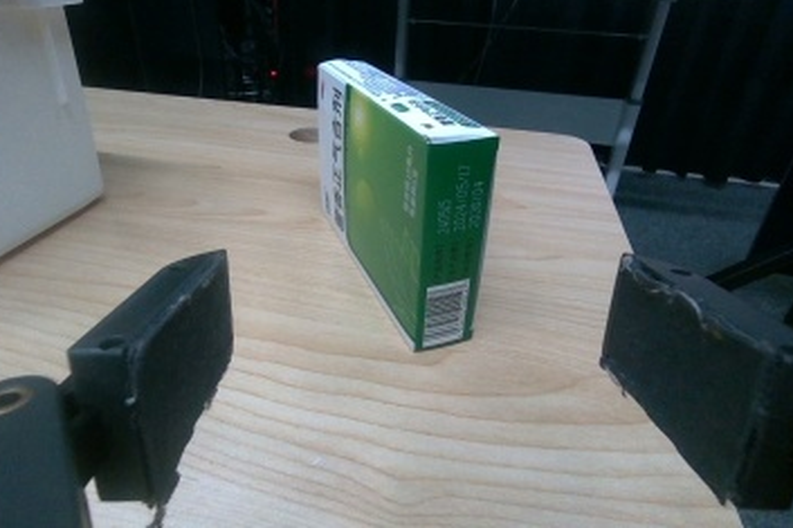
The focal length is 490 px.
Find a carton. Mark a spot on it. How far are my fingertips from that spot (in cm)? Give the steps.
Where the fingertips would meet: at (408, 286), depth ≈ 11.2 cm
Carton: at (400, 201), depth ≈ 18.6 cm
Ahead = object depth - fingertip depth = 18.6 - 11.2 = 7.4 cm
Right of the fingertips ≈ 0.3 cm
Down from the fingertips ≈ -2.8 cm
Distance = sqrt(ahead^2 + right^2 + down^2) = sqrt(7.4^2 + 0.3^2 + (-2.8)^2) = 7.9 cm
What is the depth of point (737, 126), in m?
1.740
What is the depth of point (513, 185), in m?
0.366
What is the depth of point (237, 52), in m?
1.731
